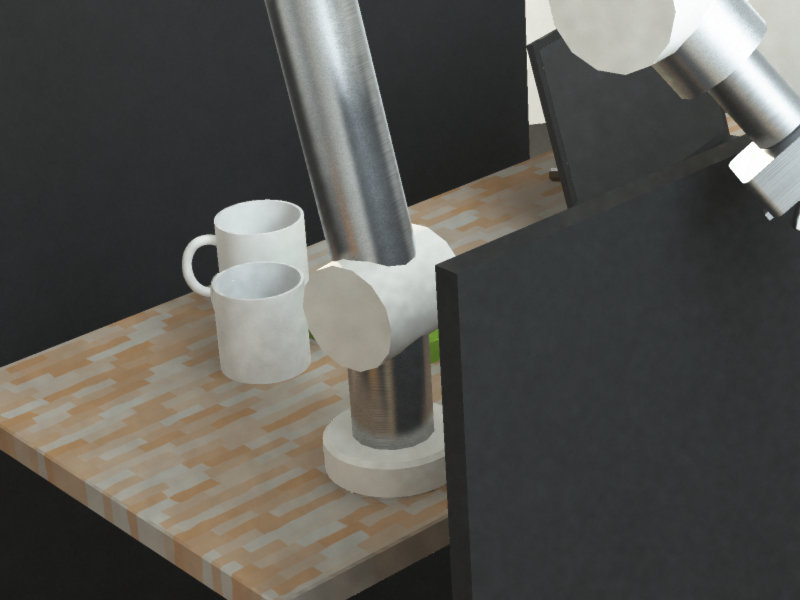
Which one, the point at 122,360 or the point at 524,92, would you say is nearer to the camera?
the point at 122,360

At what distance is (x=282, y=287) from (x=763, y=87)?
28.99 inches

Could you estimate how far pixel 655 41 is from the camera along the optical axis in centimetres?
118.9

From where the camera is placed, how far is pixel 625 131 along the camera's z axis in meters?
2.13

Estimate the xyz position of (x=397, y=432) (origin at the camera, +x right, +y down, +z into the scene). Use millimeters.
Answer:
(-2, 111, 1630)

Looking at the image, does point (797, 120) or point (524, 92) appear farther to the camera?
point (524, 92)

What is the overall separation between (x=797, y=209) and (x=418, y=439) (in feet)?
1.55

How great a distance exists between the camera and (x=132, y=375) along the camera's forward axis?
1863 millimetres

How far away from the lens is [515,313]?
1.22 m

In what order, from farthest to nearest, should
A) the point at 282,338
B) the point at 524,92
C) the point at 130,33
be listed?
the point at 524,92
the point at 130,33
the point at 282,338

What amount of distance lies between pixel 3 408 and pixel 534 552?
27.14 inches

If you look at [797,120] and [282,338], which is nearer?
[797,120]

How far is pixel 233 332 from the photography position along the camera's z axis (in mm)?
1817

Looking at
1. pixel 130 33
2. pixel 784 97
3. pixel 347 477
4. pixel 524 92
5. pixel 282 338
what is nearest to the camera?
pixel 784 97

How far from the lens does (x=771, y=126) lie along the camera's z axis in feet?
4.08

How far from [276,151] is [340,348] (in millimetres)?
867

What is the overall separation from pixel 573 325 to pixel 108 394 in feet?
2.26

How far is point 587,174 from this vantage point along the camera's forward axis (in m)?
2.07

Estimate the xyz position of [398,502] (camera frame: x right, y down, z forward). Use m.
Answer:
(-0.001, 0.169, 1.627)

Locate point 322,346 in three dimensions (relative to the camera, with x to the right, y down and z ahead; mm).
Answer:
(-64, 38, 1609)

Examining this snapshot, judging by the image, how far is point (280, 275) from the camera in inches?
73.67

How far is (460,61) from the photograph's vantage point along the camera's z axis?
2595 mm

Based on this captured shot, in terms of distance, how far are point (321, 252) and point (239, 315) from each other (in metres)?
0.31
